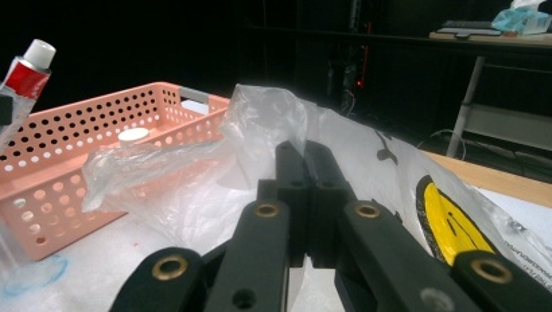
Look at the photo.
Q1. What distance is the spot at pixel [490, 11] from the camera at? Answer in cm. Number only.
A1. 145.0

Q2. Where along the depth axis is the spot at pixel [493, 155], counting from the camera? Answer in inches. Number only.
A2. 64.9

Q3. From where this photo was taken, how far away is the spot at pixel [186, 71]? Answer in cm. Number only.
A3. 139.1

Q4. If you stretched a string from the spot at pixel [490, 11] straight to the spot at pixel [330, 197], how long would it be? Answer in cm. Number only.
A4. 188.4

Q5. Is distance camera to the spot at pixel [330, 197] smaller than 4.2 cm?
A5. No.

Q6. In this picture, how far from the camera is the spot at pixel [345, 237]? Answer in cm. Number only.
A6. 7.1

